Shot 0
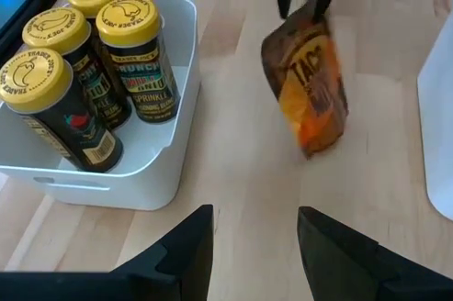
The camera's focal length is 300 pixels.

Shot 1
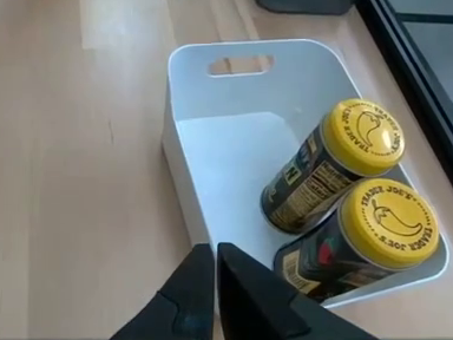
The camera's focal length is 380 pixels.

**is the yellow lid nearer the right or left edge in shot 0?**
Left

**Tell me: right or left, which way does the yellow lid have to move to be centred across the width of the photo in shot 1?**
Left

